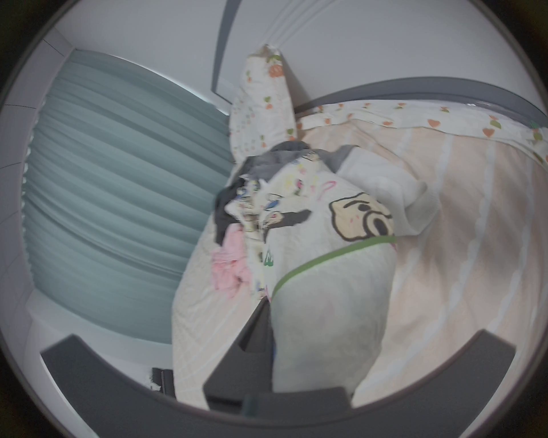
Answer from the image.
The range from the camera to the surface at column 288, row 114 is 15.7 inches.
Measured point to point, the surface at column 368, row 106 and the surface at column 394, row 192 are 11.0 inches apart.
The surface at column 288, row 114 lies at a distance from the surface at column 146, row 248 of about 64.9 inches.
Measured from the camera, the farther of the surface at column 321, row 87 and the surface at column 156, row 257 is the surface at column 156, row 257.
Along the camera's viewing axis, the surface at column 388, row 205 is 6.9 inches out.
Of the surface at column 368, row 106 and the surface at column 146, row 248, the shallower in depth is the surface at column 368, row 106.
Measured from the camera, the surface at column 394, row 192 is 6.7 inches away.
